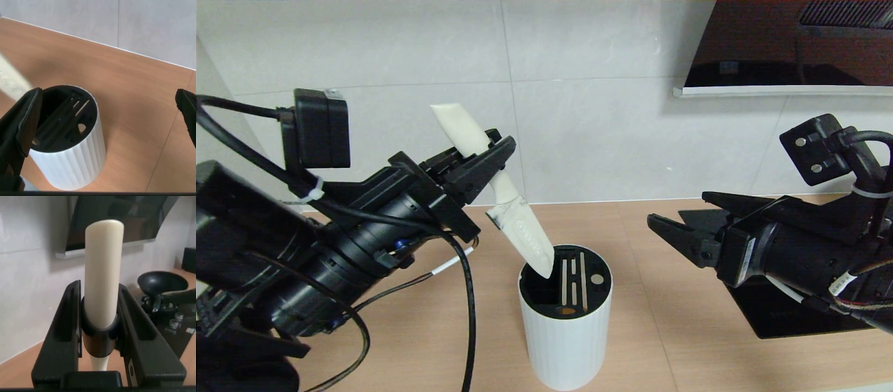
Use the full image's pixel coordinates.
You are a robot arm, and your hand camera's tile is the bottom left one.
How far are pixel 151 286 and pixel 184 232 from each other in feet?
3.230

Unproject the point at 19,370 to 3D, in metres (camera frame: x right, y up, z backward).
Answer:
(-0.290, -0.282, -0.630)

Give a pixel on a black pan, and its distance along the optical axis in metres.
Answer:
(163, 283), 1.216 metres

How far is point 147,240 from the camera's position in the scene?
3.849 ft

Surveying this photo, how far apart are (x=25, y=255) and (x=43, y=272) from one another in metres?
0.111

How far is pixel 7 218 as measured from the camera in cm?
57.1

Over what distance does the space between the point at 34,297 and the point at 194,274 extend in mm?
1600

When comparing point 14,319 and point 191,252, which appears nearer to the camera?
point 14,319

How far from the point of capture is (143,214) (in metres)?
0.939

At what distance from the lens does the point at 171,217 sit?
151.5 cm

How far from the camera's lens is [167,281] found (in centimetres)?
120.0

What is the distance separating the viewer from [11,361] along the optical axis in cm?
66.7

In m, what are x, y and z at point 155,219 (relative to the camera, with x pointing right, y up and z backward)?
(0.340, 0.439, -1.075)

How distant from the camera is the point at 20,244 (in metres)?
0.629

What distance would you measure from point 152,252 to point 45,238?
975 mm

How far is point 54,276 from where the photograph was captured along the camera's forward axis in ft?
2.632

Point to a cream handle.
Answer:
[102, 283]

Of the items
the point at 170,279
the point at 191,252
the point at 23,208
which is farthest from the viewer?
the point at 191,252

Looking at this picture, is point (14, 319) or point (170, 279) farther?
point (170, 279)
